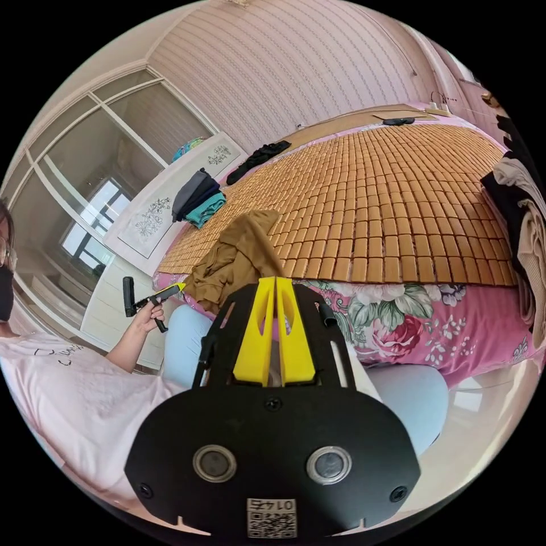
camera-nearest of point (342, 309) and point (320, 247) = Point (342, 309).
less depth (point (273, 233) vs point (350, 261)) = Point (350, 261).
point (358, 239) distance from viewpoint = 9.1 in.
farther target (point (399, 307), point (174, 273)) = Point (174, 273).
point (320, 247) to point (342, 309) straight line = 4.4 in.
